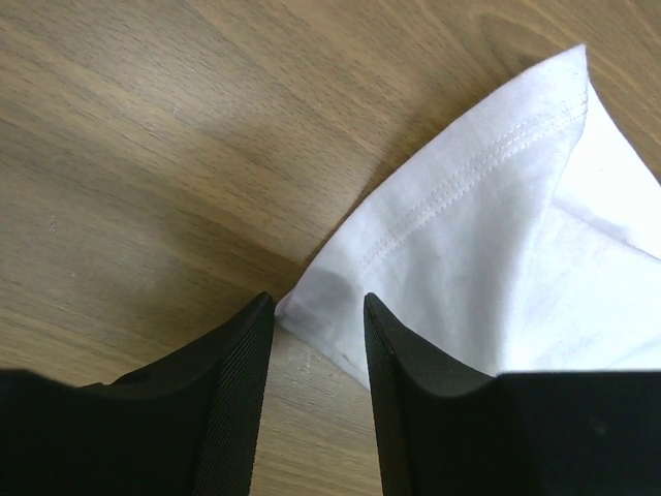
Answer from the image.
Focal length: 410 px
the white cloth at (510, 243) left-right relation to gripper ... Right.
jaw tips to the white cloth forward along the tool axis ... 12 mm.
